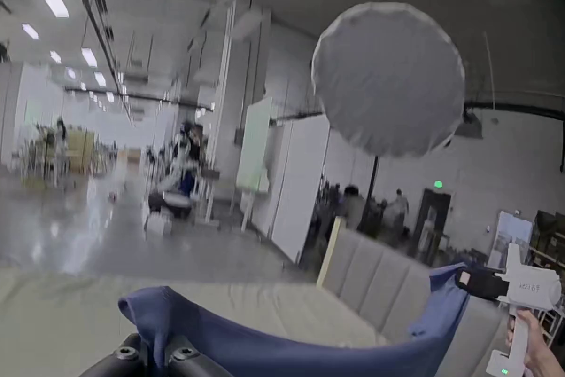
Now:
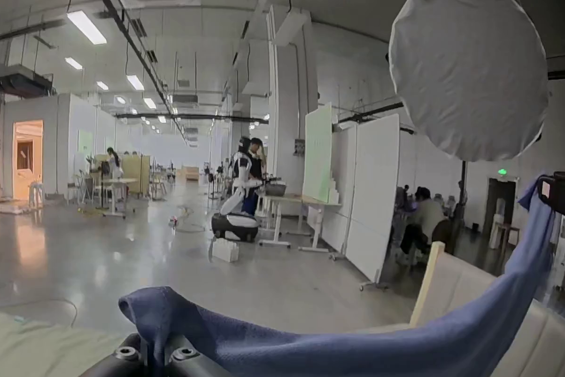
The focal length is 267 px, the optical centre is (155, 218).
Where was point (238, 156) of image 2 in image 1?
[179, 138]
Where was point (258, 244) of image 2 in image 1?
[190, 222]
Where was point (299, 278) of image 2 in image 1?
[226, 251]
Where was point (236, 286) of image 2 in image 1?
[167, 254]
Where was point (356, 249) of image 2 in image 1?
[281, 233]
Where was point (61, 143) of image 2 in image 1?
[8, 111]
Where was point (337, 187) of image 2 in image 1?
[269, 176]
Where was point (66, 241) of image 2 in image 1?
[7, 210]
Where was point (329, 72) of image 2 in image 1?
[280, 70]
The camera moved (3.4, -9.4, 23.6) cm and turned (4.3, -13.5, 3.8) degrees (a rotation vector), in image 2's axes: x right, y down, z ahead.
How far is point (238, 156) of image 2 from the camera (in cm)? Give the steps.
Same point in image 1: (179, 138)
Lens distortion: small
Without the rotation = (179, 138) rotated by (-4.3, 13.5, -3.8) degrees = (239, 153)
Disparity in y = 153 - 156 = -3 px, too small to triangulate
Estimated depth ~ 370.0 cm
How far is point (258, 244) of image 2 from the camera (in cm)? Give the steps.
Same point in image 1: (190, 222)
Lens distortion: small
Without the rotation = (190, 222) rotated by (-4.3, 13.5, -3.8) degrees = (258, 238)
Disparity in y = 238 - 244 = -6 px, too small to triangulate
Estimated depth ~ 371.5 cm
